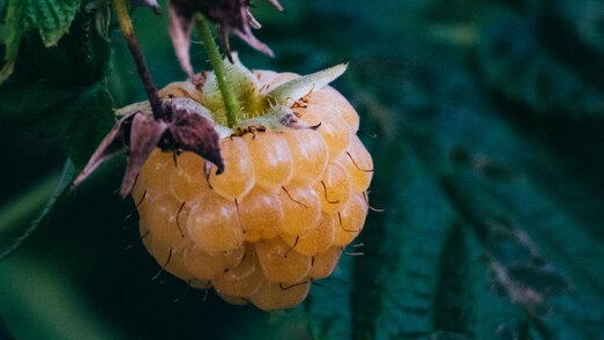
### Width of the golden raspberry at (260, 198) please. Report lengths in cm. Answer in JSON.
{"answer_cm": 2.0}

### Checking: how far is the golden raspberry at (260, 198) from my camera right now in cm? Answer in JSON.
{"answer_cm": 12.2}

